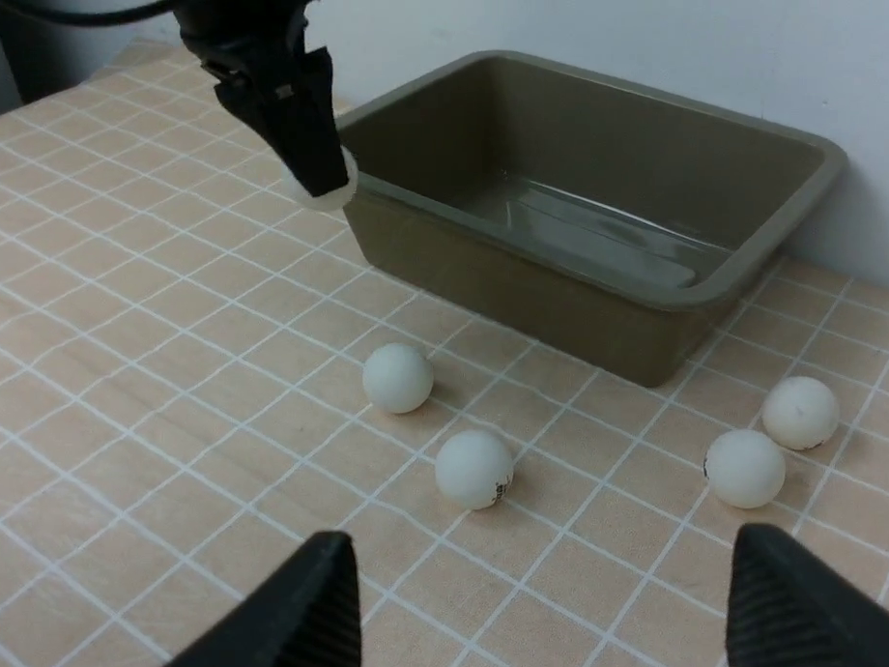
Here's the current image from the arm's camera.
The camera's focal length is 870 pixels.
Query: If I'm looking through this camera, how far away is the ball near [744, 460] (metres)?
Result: Around 0.431 m.
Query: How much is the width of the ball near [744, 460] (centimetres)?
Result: roughly 3.9 cm
